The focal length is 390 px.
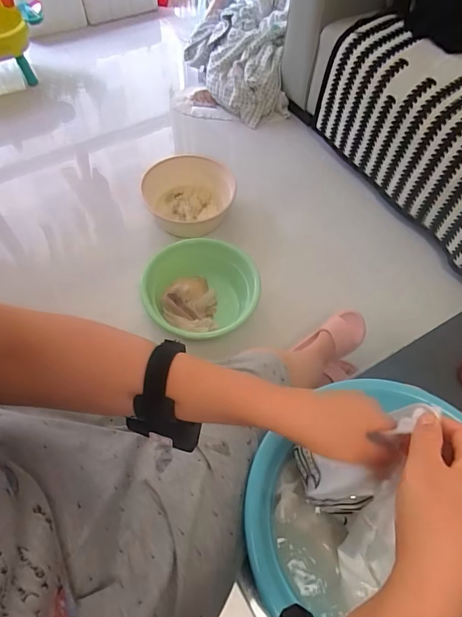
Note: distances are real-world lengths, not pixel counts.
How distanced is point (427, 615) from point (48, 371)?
306mm

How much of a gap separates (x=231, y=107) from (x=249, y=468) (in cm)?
158.4

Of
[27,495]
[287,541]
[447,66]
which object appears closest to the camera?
[27,495]

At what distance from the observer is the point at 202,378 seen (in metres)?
0.32

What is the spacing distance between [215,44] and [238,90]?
285 mm

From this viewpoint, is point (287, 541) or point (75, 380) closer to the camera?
point (75, 380)

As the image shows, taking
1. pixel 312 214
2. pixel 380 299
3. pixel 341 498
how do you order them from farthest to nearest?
pixel 312 214 > pixel 380 299 > pixel 341 498

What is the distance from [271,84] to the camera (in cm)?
168.2

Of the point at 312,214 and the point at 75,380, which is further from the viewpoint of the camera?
the point at 312,214

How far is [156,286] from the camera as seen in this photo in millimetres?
1200

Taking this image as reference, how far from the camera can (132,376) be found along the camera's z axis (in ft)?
1.09

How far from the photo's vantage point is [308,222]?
1.85 metres

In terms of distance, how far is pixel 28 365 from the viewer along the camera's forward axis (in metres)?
0.32

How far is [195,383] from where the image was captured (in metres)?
0.32

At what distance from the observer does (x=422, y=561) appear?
0.701 ft

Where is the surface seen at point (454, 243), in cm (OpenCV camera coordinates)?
(73.2, -20.1, 130.4)

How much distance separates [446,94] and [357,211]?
0.52m

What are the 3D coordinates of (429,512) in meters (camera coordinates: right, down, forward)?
(0.119, 0.124, 0.228)

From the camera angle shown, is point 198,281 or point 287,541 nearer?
point 287,541

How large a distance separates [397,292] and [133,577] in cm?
147.8

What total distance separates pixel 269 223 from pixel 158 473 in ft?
5.38

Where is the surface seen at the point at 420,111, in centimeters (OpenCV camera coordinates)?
(57.8, -59.2, 124.6)

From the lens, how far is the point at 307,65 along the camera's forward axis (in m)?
1.57
